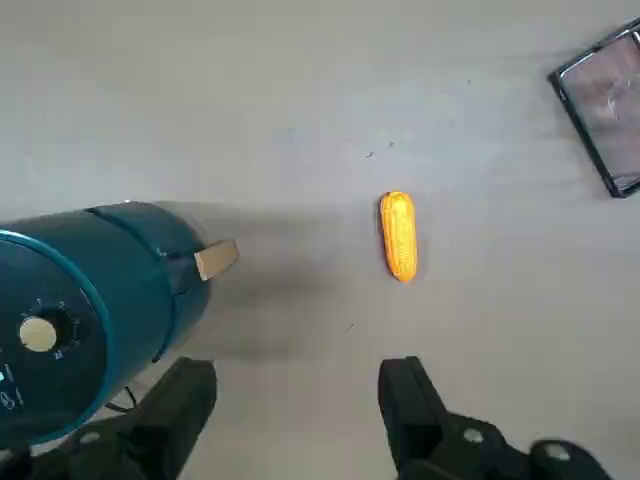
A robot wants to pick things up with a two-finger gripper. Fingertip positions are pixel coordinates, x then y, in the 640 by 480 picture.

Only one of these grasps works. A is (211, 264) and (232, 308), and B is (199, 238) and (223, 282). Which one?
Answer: B

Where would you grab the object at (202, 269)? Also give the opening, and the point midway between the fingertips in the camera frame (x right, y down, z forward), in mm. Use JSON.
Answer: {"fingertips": [[200, 232], [220, 288]], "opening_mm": 78, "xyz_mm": [-146, 22, 503]}

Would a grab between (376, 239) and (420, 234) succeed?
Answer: Yes

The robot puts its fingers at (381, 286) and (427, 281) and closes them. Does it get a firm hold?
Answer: No

